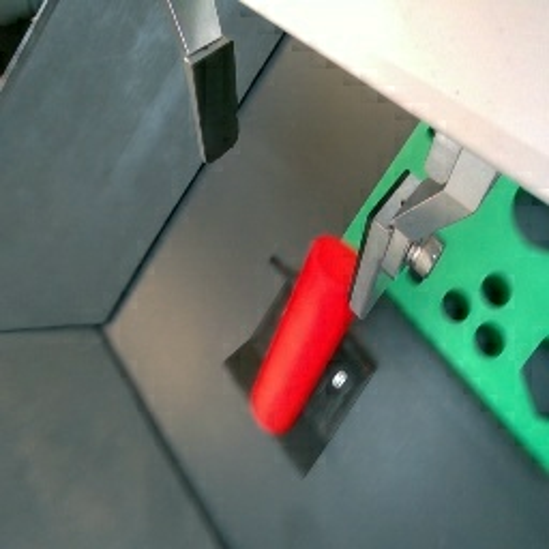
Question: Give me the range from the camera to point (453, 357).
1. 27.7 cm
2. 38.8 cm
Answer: 1.

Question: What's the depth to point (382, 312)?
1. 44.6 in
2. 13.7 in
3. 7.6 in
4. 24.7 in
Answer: 2.

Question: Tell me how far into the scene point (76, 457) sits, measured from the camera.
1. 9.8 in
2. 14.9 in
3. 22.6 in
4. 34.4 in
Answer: 2.

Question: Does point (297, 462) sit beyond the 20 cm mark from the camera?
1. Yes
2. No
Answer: 1.

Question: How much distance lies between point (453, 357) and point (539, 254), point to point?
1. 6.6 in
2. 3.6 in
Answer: 2.

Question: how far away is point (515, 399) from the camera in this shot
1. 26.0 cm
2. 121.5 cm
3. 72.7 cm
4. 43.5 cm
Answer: 1.

